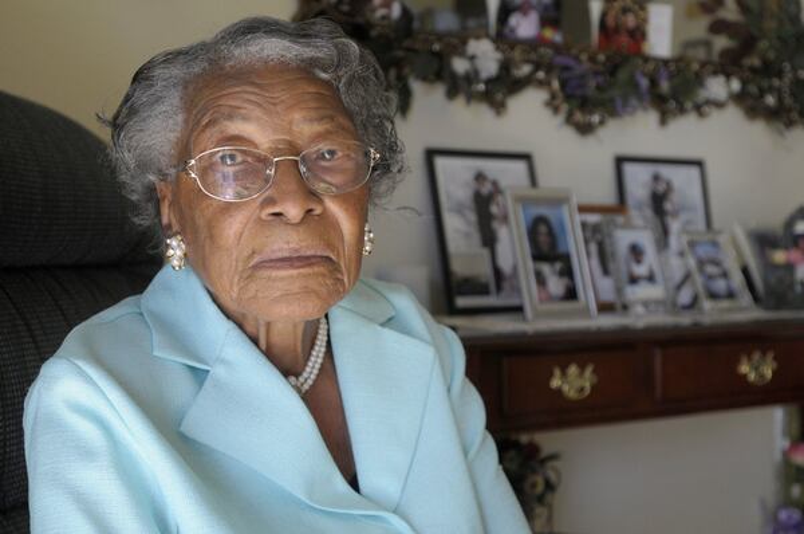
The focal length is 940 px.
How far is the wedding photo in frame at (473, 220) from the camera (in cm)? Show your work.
Opposite edges: (481, 150), (481, 311)
Real span ≈ 38.4 cm
Apparent span = 311 - 150 = 161 px
Depth = focal length · real span / apparent span = 940 · 38.4 / 161 = 224.2 cm
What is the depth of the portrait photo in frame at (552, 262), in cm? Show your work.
Opposite edges: (541, 188), (561, 317)
Real span ≈ 30.4 cm
Apparent span = √((561 - 541)² + (317 - 188)²) = 131 px
Depth = focal length · real span / apparent span = 940 · 30.4 / 131 = 218.1 cm
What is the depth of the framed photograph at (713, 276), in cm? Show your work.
Opposite edges: (702, 232), (727, 309)
Real span ≈ 21.1 cm
Apparent span = √((727 - 702)² + (309 - 232)²) = 81 px
Depth = focal length · real span / apparent span = 940 · 21.1 / 81 = 244.9 cm
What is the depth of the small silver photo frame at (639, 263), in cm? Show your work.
Opposite edges: (629, 225), (647, 310)
Real span ≈ 21.6 cm
Apparent span = √((647 - 629)² + (310 - 225)²) = 87 px
Depth = focal length · real span / apparent span = 940 · 21.6 / 87 = 233.4 cm
